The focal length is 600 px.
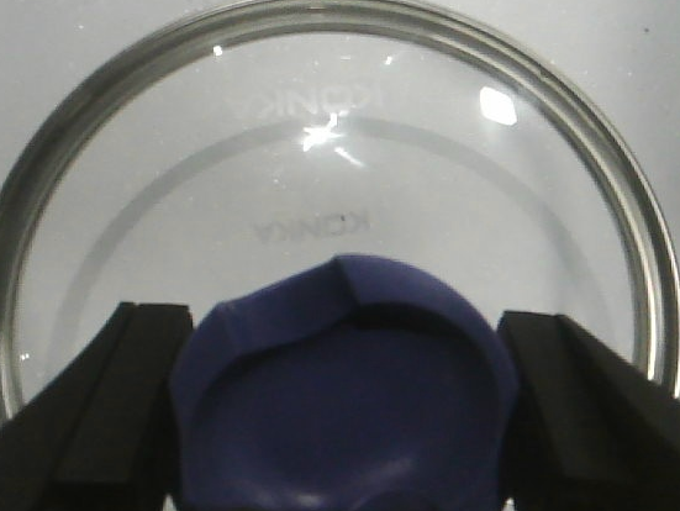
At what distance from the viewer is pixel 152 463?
8.4 cm

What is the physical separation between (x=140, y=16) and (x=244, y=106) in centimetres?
4.1

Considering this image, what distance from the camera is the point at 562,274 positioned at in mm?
180

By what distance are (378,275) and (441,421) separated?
23mm

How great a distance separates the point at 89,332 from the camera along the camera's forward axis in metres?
0.171

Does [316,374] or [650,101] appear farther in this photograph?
[650,101]

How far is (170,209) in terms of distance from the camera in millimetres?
179

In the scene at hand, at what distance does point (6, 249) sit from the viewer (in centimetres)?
14.4

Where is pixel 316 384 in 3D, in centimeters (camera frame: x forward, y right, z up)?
(9.0, -0.3, -1.9)

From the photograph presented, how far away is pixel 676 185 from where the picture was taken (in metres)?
0.178

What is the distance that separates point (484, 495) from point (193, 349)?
0.046 m

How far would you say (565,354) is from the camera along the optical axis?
0.320ft

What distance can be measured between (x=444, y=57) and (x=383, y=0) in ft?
0.096

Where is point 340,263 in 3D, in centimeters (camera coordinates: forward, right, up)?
(9.3, 0.0, -0.1)

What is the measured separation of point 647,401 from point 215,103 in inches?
5.40

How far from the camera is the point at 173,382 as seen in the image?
0.289 feet

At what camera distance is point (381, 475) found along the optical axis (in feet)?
0.290

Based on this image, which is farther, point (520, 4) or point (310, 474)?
point (520, 4)

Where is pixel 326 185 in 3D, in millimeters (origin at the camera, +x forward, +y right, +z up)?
(178, -4, 21)

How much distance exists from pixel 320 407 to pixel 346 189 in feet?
0.320

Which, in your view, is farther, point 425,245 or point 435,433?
point 425,245
